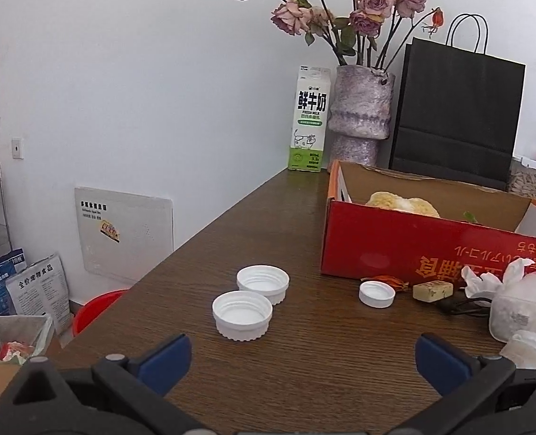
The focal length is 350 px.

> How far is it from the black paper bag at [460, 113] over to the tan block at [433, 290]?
It's about 51.8 centimetres.
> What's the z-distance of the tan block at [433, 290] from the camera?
About 26.3 centimetres.
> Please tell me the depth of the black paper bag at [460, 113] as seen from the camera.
Approximately 62.0 centimetres.
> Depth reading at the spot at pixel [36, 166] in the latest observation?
Its depth is about 115.7 centimetres.
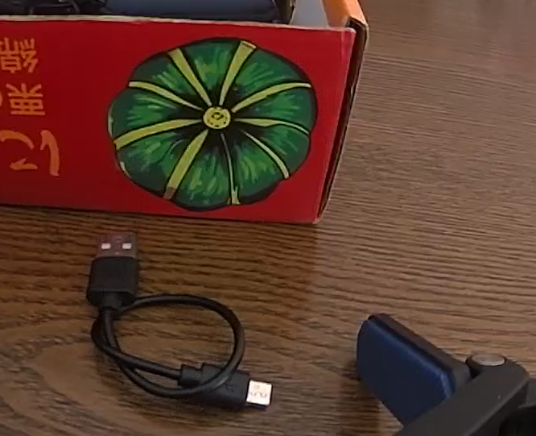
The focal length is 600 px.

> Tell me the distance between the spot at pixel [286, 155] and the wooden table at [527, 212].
Roughly 10.8 centimetres.
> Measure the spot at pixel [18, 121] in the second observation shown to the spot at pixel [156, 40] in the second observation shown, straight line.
That's roughly 5.0 centimetres.
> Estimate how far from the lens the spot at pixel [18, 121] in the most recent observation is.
I'd say 16.3 centimetres.
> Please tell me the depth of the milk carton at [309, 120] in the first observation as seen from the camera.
72.9 centimetres.
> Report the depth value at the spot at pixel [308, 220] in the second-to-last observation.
The spot at pixel [308, 220] in the second-to-last observation sits about 46.3 centimetres away.
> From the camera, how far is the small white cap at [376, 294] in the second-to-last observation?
I'd estimate 27.7 centimetres.
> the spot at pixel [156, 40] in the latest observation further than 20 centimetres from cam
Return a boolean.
false
